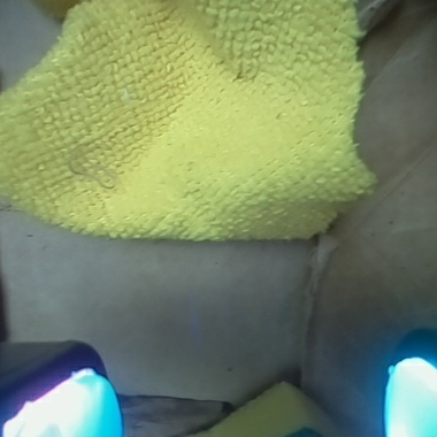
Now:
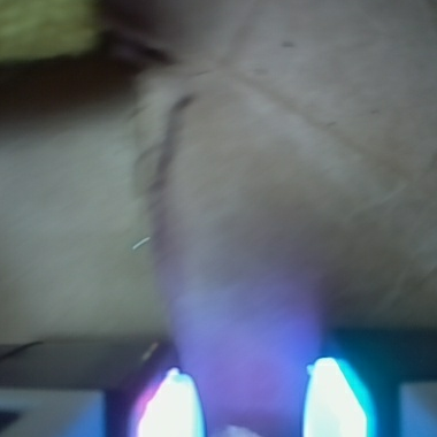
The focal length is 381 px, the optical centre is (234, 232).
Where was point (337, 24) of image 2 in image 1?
[422, 220]
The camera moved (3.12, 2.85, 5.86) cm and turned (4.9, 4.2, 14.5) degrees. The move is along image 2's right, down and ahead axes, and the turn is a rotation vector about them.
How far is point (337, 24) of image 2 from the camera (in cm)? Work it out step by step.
Same point in image 1: (422, 220)
Lens distortion: too large to triangulate
Estimated depth ≈ 6.4 cm
